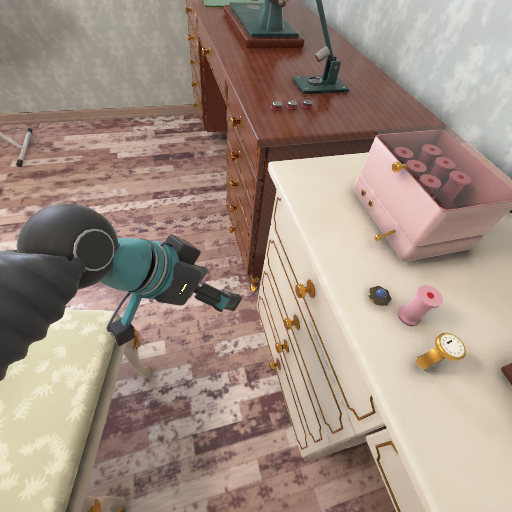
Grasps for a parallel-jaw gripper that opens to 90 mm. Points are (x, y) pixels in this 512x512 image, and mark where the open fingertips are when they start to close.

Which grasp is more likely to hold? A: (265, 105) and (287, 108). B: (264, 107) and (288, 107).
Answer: A

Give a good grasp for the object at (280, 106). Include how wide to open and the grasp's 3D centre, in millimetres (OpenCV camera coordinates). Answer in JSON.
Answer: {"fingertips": [[267, 106], [285, 108]], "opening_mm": 50, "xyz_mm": [55, -403, 820]}

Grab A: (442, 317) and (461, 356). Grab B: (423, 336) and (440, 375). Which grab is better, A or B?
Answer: B

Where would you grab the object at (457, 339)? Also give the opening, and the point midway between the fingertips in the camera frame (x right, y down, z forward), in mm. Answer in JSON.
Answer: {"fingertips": [[427, 334], [442, 376]], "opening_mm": 55, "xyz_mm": [232, 128, 392]}

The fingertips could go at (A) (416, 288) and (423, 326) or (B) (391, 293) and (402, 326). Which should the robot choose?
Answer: A

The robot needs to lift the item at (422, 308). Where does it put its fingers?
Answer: [[402, 292], [435, 320]]

